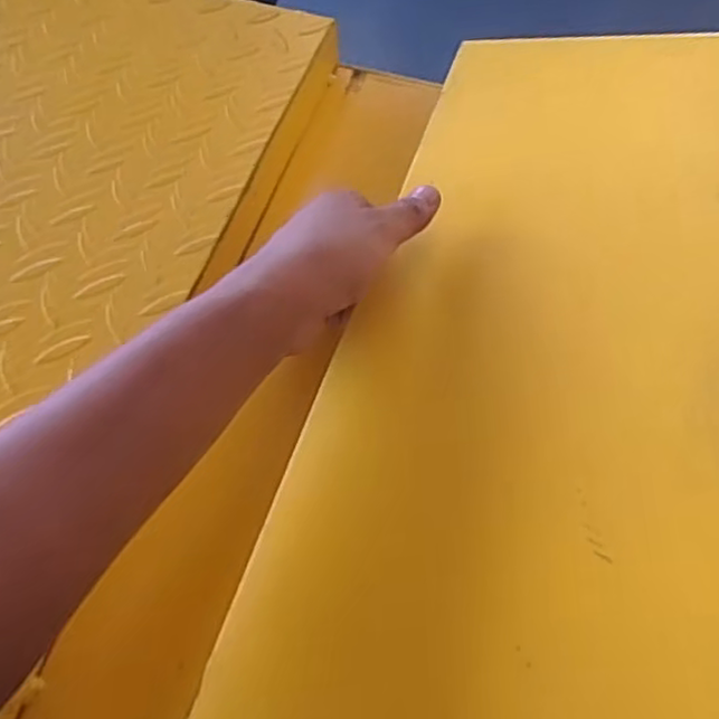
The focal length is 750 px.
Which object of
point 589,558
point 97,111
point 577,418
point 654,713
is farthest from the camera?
point 97,111

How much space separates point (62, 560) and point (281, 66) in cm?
37.0

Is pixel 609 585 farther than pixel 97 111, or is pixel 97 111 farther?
pixel 97 111

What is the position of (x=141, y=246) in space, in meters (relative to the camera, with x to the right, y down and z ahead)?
(-0.132, -0.073, 0.473)

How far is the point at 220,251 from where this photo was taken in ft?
1.57

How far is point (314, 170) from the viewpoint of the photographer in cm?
55.8

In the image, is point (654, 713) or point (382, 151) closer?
point (654, 713)

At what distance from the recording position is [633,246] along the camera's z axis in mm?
406

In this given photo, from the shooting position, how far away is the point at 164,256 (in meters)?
0.47

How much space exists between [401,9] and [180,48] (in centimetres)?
164.4

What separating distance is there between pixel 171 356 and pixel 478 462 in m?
0.15

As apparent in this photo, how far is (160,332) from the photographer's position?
0.34 m

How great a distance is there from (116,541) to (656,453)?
238mm

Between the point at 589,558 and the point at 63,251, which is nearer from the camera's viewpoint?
the point at 589,558

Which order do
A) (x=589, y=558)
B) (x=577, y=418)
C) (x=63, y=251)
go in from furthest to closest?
(x=63, y=251) > (x=577, y=418) > (x=589, y=558)

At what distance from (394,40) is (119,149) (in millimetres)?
1715

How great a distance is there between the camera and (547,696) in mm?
315

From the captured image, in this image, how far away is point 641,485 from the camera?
34.3 cm

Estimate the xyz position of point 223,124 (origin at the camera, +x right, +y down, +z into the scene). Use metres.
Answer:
(-0.094, -0.165, 0.514)

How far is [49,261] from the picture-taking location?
1.544ft

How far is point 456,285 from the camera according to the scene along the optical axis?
1.404 ft

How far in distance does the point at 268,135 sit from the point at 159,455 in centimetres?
25.7

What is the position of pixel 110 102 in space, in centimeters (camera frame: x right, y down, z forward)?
(-17.4, -18.3, 52.5)
